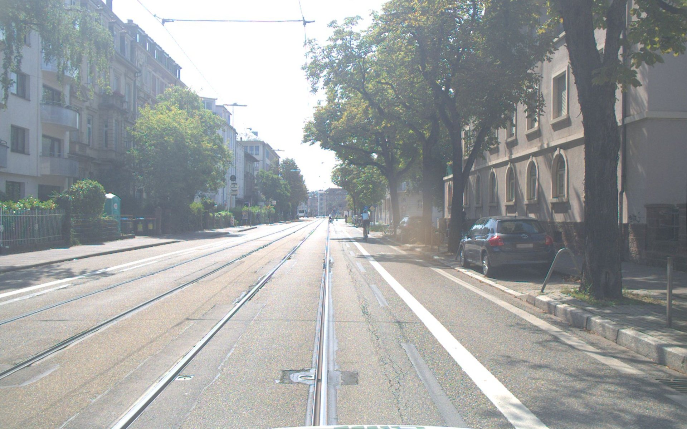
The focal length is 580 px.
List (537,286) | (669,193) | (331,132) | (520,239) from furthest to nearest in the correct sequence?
1. (331,132)
2. (669,193)
3. (520,239)
4. (537,286)

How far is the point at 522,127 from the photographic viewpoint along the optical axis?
2685 centimetres

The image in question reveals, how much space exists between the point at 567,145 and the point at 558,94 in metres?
2.10

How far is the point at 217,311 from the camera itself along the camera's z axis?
9.01 m

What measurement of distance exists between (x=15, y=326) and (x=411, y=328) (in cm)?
539

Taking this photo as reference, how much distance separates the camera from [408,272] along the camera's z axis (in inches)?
618

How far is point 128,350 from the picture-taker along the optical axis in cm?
643

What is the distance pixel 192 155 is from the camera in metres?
42.7

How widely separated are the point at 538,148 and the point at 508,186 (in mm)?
4763

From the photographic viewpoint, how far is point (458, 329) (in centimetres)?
799

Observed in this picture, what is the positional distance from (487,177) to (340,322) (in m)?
26.0

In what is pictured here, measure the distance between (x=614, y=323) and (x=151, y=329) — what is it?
20.3ft

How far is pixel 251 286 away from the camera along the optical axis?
12.4m

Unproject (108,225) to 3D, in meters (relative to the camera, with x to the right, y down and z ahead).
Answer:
(-12.47, 0.70, 30.01)

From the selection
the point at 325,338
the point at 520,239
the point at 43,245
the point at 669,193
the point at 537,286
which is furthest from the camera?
the point at 43,245

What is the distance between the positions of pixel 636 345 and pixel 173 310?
667cm

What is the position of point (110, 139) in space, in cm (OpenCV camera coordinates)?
(-1779, -507, 4304)

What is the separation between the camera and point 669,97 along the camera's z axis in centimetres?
1629

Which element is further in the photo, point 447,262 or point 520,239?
point 447,262

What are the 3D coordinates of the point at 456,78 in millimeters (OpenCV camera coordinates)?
(3479, -4098, 18715)

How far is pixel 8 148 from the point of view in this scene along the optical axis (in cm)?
3015

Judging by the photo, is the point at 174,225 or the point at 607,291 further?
the point at 174,225
